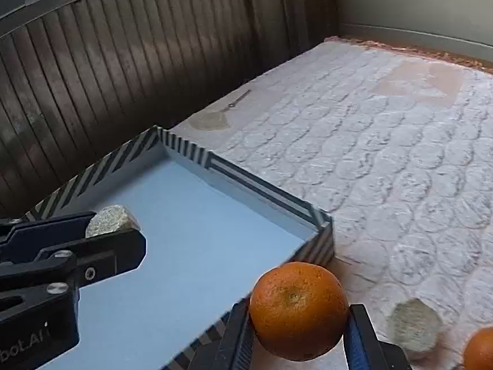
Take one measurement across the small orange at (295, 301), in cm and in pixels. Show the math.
Real size ≈ 3.3 cm
Opposite edges: (281, 266), (317, 355)
Apparent size = √((317 − 281)² + (355 − 266)²) = 96 px
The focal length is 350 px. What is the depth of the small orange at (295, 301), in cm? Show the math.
Distance = focal length × real size ÷ apparent size = 350 × 3.3 ÷ 96 = 12.0 cm
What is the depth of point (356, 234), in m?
0.241
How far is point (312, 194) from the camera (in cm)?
27.8
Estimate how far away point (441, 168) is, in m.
0.284
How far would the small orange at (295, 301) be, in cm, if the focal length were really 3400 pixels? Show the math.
Distance = focal length × real size ÷ apparent size = 3400 × 3.3 ÷ 96 = 116.9 cm
